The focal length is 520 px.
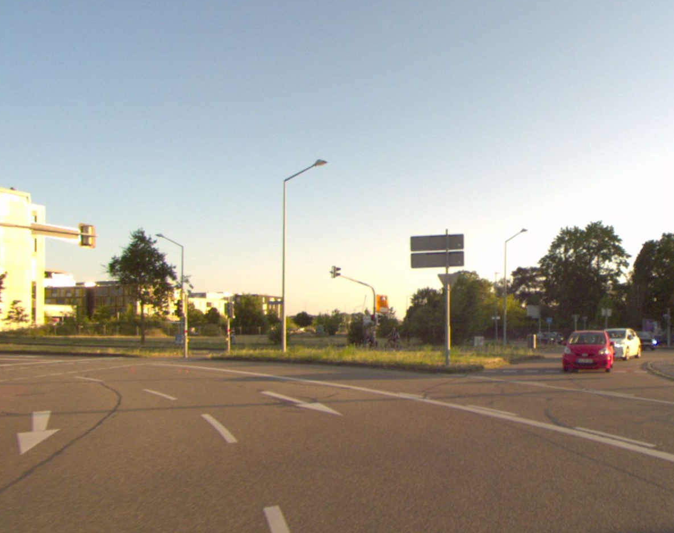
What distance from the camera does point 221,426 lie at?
9632 mm

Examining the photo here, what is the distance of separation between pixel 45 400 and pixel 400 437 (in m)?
11.0

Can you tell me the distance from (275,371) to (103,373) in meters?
6.64

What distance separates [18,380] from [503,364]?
1722 centimetres

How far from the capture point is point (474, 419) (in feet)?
28.5

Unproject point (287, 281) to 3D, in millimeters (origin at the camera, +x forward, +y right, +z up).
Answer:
(29695, -2208, -875)

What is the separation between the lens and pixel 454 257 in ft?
60.7

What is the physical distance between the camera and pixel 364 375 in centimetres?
1846

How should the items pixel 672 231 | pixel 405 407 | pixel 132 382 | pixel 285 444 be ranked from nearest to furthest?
pixel 285 444, pixel 405 407, pixel 132 382, pixel 672 231

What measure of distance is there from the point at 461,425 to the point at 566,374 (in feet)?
30.8

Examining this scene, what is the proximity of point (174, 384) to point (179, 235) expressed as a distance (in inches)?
1475

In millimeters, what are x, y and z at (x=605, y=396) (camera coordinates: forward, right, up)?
(10351, 6056, -2857)

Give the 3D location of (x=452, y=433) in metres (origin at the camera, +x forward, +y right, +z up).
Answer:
(7.68, 1.83, -2.58)

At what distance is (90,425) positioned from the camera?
35.0 feet

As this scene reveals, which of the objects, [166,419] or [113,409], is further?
[113,409]

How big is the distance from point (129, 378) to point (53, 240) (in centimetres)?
678

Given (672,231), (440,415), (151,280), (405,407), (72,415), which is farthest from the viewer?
(672,231)

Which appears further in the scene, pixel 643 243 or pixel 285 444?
pixel 643 243

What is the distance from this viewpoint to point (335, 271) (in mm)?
37795

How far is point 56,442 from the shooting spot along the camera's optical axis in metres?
9.18

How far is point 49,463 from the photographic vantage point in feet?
25.2

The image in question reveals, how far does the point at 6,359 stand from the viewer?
1297 inches

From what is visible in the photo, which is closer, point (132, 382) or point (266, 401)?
point (266, 401)
